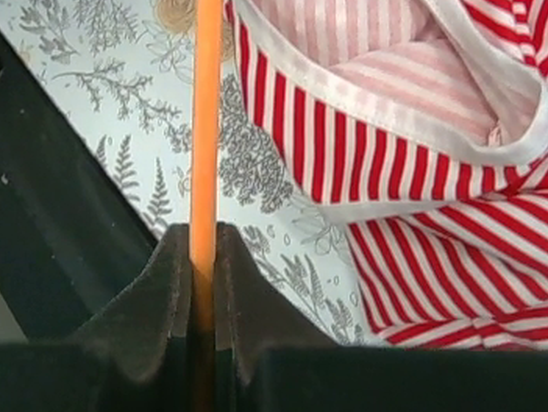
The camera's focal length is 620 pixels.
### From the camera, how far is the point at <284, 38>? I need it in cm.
27.2 centimetres

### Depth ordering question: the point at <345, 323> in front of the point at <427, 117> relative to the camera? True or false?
False

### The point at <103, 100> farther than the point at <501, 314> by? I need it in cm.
11.1 centimetres

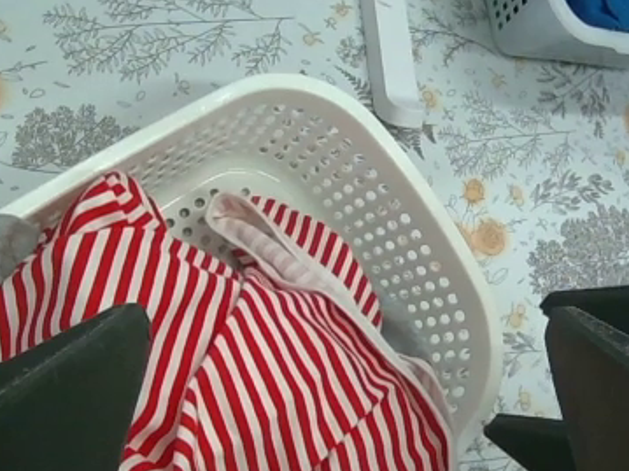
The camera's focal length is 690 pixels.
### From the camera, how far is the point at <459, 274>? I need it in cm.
41.1 centimetres

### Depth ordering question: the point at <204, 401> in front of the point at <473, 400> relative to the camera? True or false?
True

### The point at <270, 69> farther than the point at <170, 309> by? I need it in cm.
18.5 centimetres

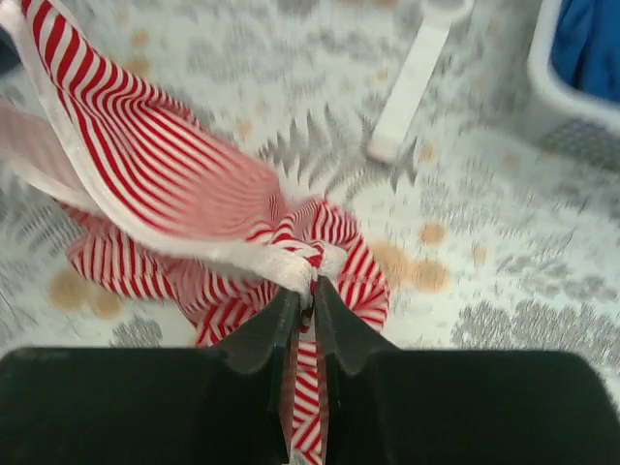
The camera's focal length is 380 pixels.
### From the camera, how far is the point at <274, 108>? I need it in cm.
38.8 centimetres

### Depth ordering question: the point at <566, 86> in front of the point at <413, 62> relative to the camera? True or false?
True

